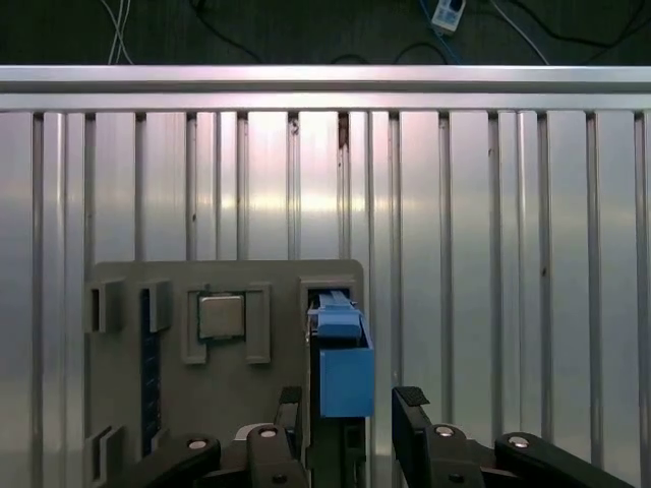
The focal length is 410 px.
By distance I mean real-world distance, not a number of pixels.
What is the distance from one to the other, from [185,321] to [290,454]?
0.217 m

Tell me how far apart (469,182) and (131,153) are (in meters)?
0.268

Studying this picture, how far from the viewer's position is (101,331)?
30.3cm

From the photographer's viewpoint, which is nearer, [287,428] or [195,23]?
[287,428]

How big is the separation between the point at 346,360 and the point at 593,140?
11.87 inches

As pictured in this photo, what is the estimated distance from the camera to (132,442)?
299 mm

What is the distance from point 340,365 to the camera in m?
0.155

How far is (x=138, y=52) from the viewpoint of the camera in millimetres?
1157

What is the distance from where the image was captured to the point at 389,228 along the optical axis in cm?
31.8

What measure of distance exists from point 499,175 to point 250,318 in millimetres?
225

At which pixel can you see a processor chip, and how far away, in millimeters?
(221, 316), 296 millimeters

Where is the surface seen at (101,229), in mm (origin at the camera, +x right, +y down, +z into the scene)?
(-174, -15, 313)

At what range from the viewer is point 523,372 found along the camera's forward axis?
31.7 cm

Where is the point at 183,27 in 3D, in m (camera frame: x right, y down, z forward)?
(-0.404, -0.640, 1.158)

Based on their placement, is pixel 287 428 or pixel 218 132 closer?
pixel 287 428

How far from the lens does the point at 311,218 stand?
1.040 feet

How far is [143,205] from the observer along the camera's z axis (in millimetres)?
318
